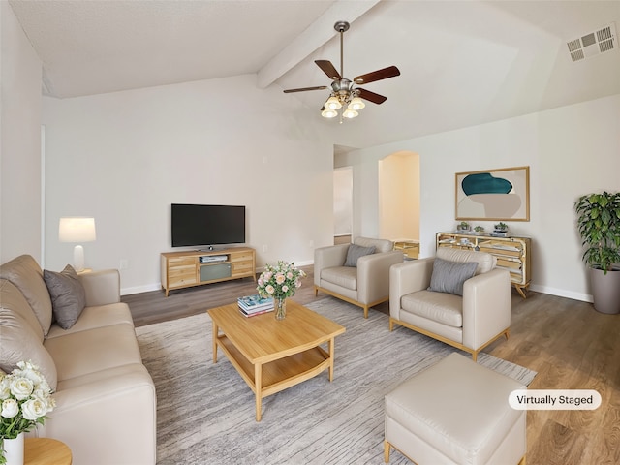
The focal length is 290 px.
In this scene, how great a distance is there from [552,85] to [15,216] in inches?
230

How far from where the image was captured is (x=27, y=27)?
2299 mm

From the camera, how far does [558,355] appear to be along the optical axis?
254cm

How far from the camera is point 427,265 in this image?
311 cm

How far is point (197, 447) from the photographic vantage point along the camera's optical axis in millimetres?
1619

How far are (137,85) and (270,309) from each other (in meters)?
3.69

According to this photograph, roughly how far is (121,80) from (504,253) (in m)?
5.71

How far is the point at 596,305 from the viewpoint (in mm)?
3562

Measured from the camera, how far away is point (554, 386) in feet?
7.00

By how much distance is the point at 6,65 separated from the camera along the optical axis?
6.74ft

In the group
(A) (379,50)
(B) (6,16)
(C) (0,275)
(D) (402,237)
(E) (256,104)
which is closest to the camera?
(C) (0,275)

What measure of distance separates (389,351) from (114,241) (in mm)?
3918

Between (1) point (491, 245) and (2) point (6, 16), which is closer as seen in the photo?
(2) point (6, 16)

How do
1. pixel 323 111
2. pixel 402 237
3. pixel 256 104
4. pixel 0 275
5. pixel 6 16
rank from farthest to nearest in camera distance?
1. pixel 402 237
2. pixel 256 104
3. pixel 323 111
4. pixel 6 16
5. pixel 0 275

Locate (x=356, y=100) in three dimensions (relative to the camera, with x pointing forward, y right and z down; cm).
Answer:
(305, 49, -138)

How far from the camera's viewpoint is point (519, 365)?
2373 mm

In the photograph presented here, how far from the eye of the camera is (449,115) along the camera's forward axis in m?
4.98

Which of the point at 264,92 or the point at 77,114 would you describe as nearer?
the point at 77,114

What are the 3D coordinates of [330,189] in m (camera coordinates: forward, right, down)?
(6.63, 0.47, -0.98)

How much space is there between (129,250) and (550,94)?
6.20 metres

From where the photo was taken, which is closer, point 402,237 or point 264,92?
point 264,92

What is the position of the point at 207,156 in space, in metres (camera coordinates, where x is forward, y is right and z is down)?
(4.88, -1.70, -1.27)

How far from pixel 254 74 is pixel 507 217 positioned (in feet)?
16.2
